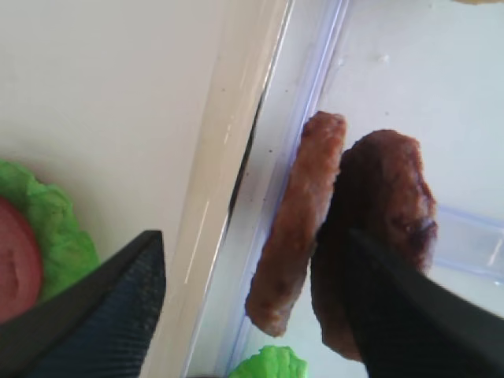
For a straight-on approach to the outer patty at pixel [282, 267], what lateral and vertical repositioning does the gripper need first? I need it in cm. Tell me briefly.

About 0.9 cm to the right and 0.0 cm down.

